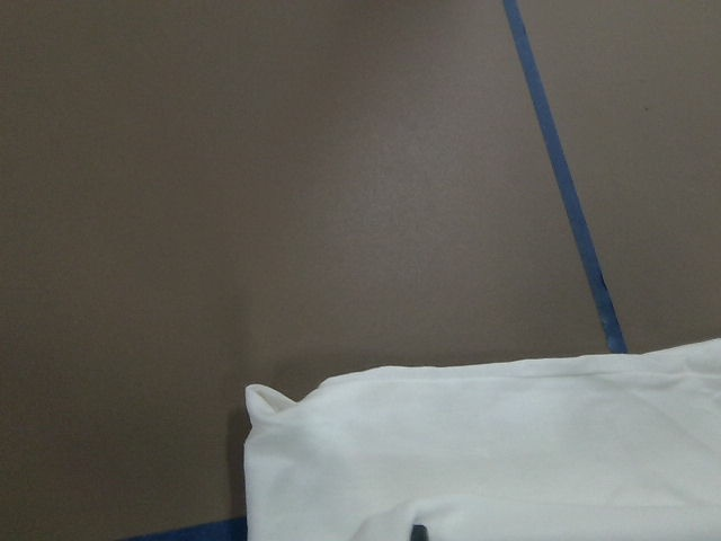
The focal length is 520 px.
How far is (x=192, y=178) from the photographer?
23.3 centimetres

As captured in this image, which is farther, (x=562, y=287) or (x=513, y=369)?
(x=562, y=287)

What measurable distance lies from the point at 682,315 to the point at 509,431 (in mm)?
120

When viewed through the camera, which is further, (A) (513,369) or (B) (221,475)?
(A) (513,369)

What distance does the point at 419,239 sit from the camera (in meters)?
0.25

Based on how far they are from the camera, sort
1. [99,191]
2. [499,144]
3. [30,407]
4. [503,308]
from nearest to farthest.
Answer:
[30,407] → [99,191] → [503,308] → [499,144]

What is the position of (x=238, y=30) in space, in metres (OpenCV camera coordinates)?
(-0.062, -0.123, 0.266)

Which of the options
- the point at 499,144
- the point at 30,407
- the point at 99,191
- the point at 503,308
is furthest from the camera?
the point at 499,144

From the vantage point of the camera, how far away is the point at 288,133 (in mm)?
253

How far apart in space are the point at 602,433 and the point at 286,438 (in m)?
0.14

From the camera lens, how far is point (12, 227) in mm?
209

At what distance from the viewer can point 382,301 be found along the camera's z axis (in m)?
0.23

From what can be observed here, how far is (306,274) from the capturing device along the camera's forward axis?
231mm

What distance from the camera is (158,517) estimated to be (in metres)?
0.19

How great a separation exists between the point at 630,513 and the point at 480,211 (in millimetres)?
150

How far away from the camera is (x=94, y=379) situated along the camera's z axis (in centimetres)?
19.8

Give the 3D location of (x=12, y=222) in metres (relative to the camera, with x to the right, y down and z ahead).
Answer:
(-0.140, -0.020, 0.209)

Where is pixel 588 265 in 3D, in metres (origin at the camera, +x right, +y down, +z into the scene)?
(0.117, -0.004, 0.269)

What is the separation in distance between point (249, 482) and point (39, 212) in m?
0.14

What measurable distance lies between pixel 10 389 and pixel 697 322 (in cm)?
31.3

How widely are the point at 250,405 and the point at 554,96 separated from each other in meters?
0.24

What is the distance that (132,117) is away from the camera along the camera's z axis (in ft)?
0.78

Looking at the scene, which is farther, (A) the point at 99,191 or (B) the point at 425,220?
(B) the point at 425,220
